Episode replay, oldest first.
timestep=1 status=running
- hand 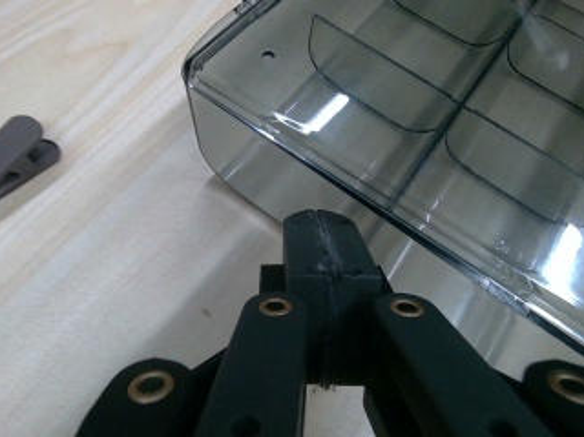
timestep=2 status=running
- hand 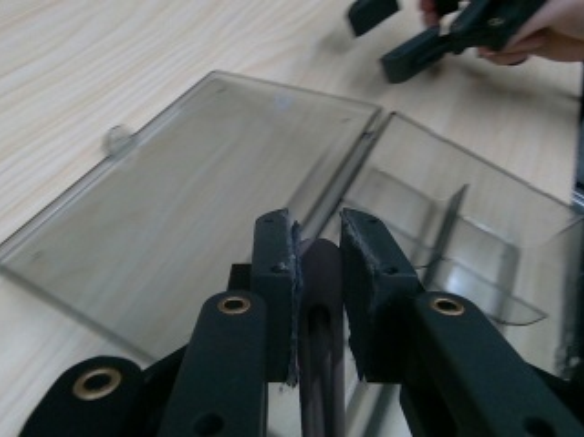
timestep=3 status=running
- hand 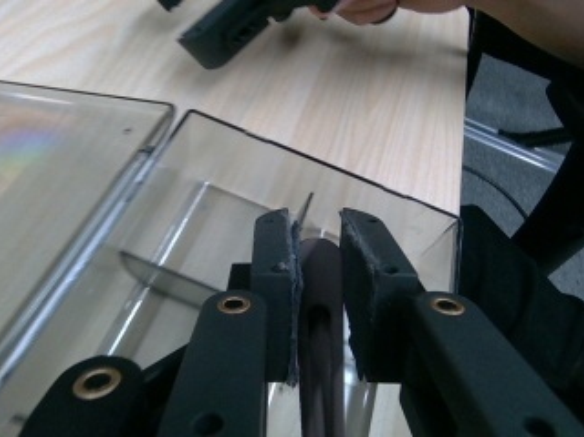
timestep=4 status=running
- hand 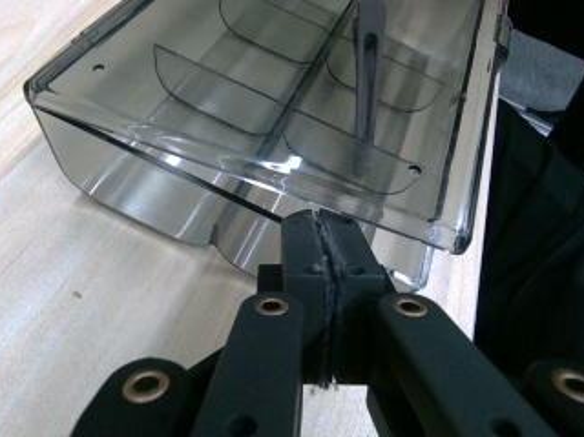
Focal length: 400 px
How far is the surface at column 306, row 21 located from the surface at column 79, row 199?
Roughly 166 mm
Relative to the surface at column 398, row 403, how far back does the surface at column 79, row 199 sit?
Roughly 78 mm
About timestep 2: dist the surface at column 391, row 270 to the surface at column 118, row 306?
Roughly 147 mm
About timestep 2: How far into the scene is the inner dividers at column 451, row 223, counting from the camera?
Roughly 255 mm
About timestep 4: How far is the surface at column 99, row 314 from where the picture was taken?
Roughly 129 mm
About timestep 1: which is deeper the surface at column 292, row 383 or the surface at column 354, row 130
The surface at column 354, row 130
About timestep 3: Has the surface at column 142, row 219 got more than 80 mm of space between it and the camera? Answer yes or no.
Yes
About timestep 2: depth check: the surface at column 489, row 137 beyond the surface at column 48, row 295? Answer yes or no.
Yes
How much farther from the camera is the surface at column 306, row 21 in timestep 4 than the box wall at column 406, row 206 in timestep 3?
63 mm
